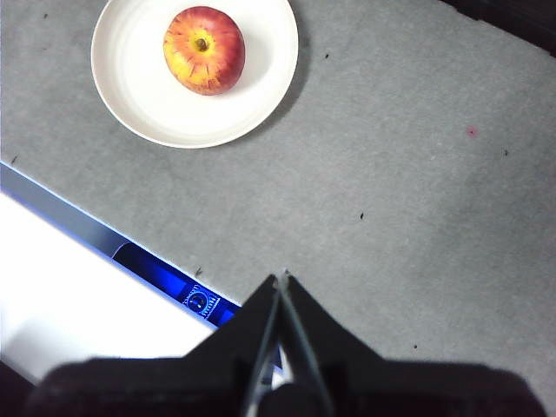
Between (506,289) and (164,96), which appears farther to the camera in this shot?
(164,96)

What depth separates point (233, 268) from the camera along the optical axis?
0.366 m

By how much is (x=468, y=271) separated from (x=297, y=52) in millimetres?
256

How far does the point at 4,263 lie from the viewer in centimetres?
37.2

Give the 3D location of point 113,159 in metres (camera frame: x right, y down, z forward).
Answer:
(-0.169, -0.047, 0.387)

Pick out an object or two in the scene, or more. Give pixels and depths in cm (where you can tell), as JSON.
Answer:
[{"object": "cream-coloured yellow plate", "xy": [140, 104], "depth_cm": 38.9}, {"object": "blue strip", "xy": [165, 278]}]

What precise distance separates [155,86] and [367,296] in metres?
0.290

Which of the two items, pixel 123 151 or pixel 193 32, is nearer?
pixel 193 32

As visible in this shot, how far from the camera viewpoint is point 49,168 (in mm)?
387

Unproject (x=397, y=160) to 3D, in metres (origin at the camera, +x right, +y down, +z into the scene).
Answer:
(0.107, -0.045, 0.374)

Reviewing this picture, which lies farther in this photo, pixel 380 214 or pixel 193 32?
pixel 380 214

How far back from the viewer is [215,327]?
1.181 feet

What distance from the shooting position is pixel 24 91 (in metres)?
0.401

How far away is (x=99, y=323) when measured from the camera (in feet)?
1.177

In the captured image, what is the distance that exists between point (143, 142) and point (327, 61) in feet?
0.657

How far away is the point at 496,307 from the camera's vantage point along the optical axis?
1.147ft

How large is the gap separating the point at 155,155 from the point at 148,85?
71mm

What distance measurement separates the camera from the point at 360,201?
14.57 inches
